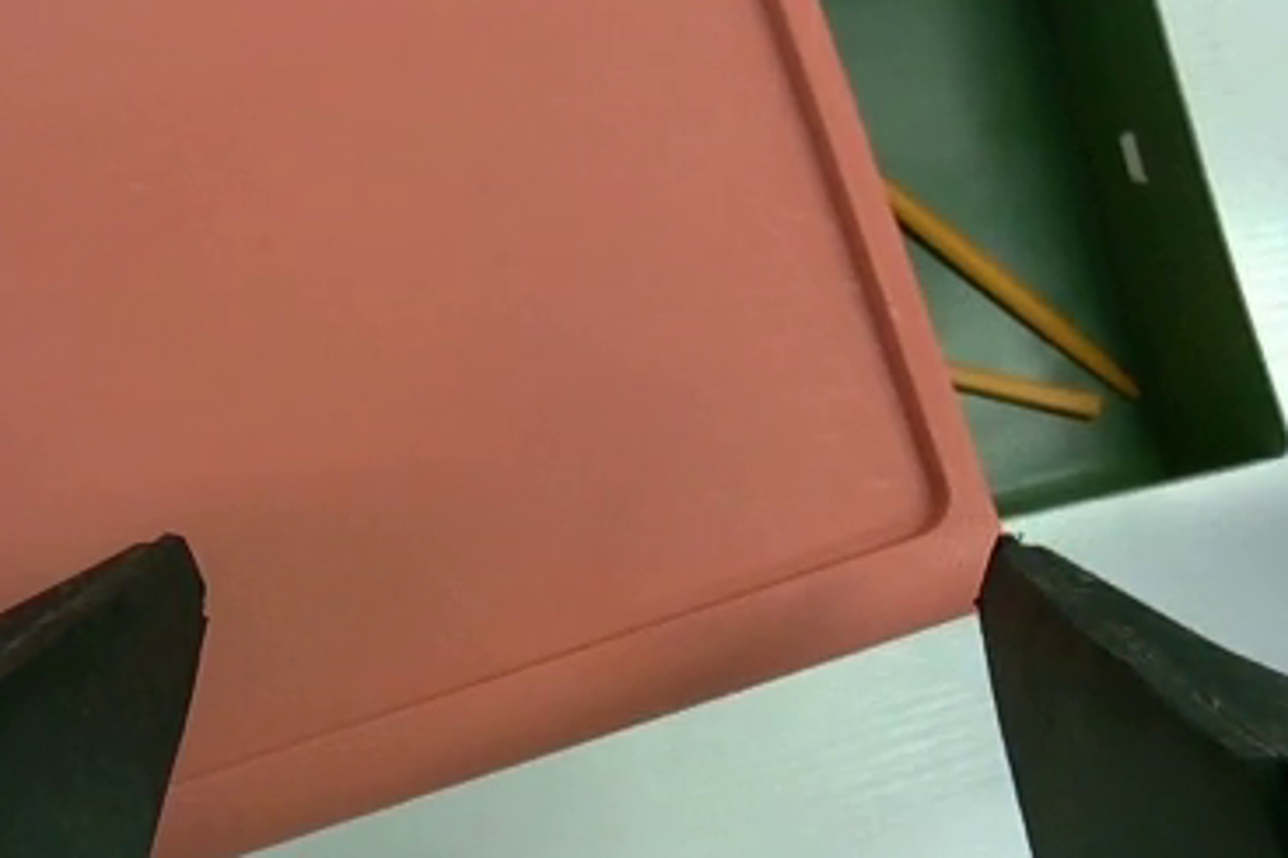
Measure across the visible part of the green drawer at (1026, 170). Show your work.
Actual size ≈ 8.2 cm
Edge pixels: (924, 200), (1190, 124)
Size in the image = √((1190 − 924)² + (200 − 124)²) = 277 px
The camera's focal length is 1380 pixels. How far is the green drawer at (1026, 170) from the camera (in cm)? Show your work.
Depth = focal length × actual size / size in the image = 1380 × 8.2 / 277 = 40.9 cm
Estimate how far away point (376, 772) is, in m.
0.187
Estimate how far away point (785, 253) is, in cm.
20.1
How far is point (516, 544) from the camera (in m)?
0.193
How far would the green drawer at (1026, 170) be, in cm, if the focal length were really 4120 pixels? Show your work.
Depth = focal length × actual size / size in the image = 4120 × 8.2 / 277 = 122.0 cm
